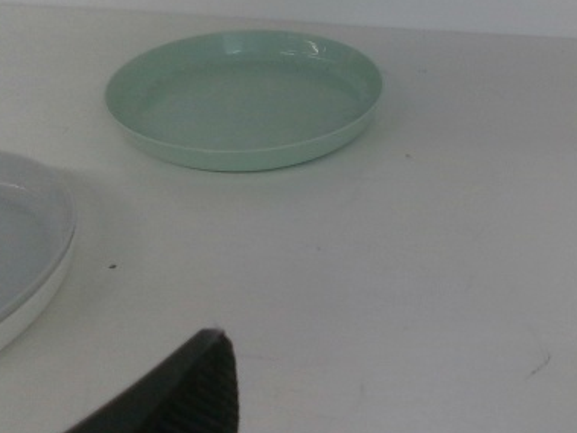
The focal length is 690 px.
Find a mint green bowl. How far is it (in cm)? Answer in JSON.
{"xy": [247, 99], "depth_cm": 48.7}
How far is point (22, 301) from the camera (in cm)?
30.0
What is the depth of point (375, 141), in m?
0.451
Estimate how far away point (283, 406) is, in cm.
28.1
